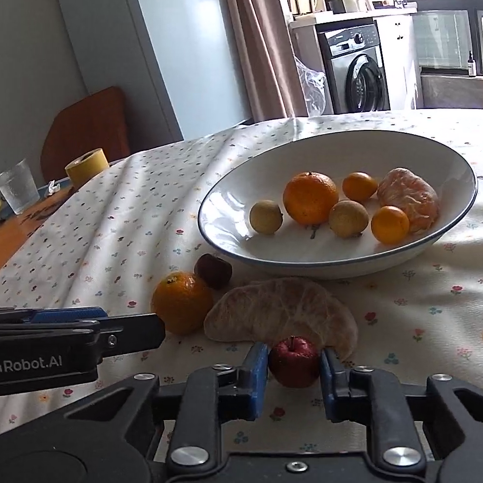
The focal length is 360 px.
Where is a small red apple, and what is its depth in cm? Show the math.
Location: (295, 362)
Endpoints: (294, 336), (294, 388)
Apparent span = 388 − 336 = 52 px
Physical span ≈ 1.9 cm
Distance from the camera = focal length × physical span / apparent span = 360 × 1.9 / 52 = 13.2 cm
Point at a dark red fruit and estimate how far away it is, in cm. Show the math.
Location: (214, 270)
Endpoints: (196, 263), (230, 280)
Apparent span = √((230 − 196)² + (280 − 263)²) = 38 px
Physical span ≈ 2.6 cm
Distance from the camera = focal length × physical span / apparent span = 360 × 2.6 / 38 = 24.6 cm
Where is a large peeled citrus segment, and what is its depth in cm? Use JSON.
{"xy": [282, 314], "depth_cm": 19.6}
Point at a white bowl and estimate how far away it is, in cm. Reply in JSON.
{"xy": [432, 159], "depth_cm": 27.7}
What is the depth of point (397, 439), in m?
0.062
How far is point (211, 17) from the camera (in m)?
0.992
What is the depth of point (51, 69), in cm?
101.7
